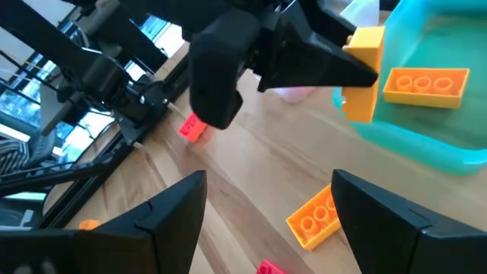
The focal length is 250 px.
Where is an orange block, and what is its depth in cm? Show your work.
Position in the image: (316, 219)
Edge pixels: (306, 203), (331, 234)
Span in the image = √((331 - 306)² + (234 - 203)²) = 40 px
True span ≈ 3.6 cm
Distance from the camera = focal length × true span / span in the image = 250 × 3.6 / 40 = 22.5 cm
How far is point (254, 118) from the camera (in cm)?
38.1
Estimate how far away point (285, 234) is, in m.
0.265
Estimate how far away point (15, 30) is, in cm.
33.7
